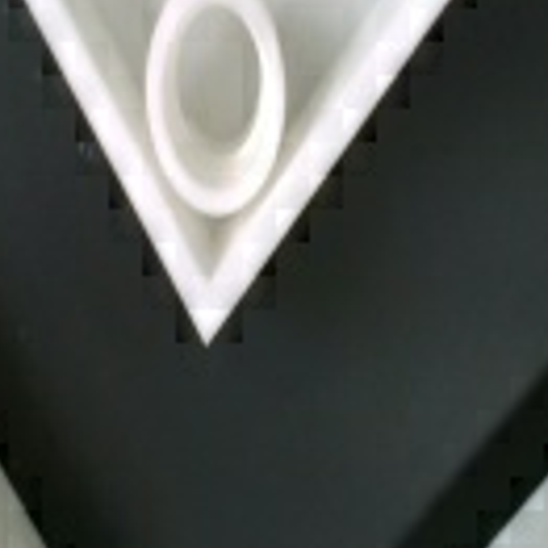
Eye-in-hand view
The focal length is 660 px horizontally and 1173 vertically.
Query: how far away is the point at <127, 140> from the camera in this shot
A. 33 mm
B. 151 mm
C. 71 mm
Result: B
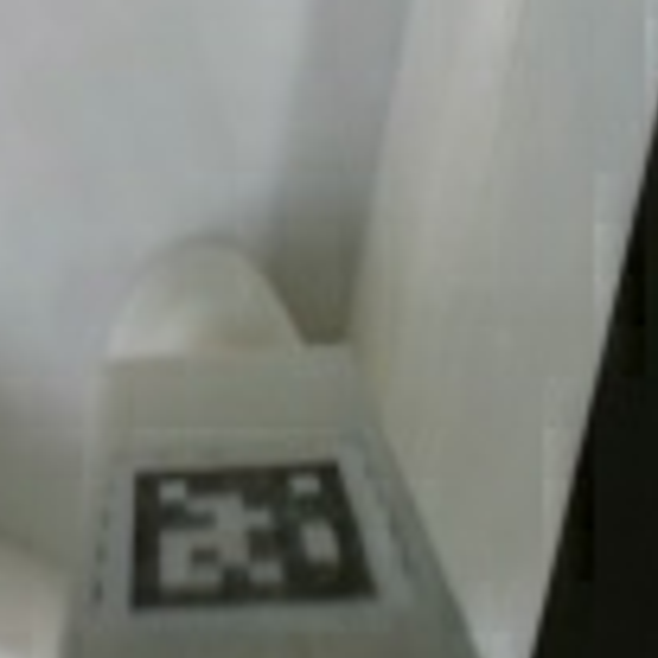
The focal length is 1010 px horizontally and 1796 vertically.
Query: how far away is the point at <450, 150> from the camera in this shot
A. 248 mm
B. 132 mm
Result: B
